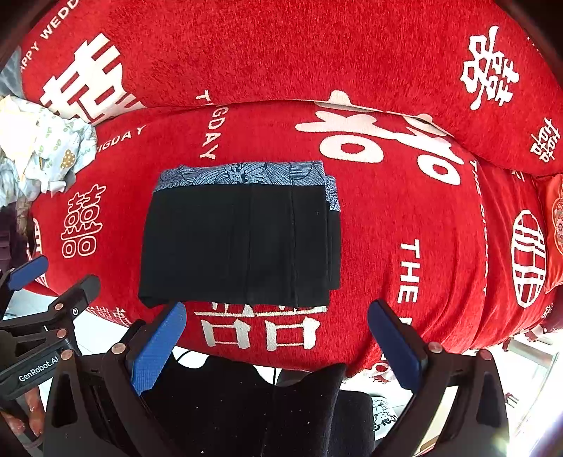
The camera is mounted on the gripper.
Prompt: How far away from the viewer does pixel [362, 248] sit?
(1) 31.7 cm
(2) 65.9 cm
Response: (1)

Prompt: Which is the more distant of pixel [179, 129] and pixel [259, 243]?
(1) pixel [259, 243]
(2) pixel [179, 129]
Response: (2)

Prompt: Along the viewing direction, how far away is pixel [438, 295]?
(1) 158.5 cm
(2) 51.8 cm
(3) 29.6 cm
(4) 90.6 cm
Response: (3)

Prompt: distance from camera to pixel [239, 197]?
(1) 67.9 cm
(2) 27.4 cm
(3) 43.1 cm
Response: (2)

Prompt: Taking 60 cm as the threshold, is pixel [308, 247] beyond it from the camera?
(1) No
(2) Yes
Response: (1)

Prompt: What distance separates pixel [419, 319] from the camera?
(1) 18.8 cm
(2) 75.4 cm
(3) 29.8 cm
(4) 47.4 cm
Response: (3)

